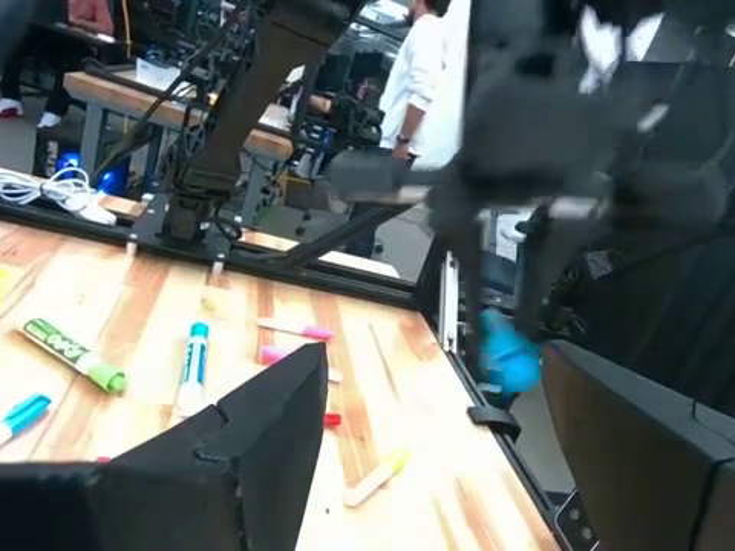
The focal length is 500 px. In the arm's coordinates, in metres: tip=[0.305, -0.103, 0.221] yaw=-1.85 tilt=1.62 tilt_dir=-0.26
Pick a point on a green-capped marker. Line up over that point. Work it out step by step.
Green-capped marker: at (43, 334)
Spot straight below the gripper: below the picture
Gap right in the picture ≈ -0.262 m
Gap up in the picture ≈ 0.278 m
Picture right, in the arm's axes = (cos(yaw), sin(yaw)) = (cos(-1.85), sin(-1.85)) = (-0.276, -0.961)
Picture up, in the arm's axes = (-sin(yaw), cos(yaw)) = (0.961, -0.276)
Move = gap right × picture right + gap up × picture up = -0.262 × (-0.276, -0.961) + 0.278 × (0.961, -0.276) = (0.339, 0.175) m
Goal = tip + move = (0.305, -0.103) + (0.339, 0.175) = (0.644, 0.072) m
Length of the move = √(0.339² + 0.175²) = 0.382 m
Lined up to begin with (within 0.02 m)? 0.382 ≥ 0.02, so no
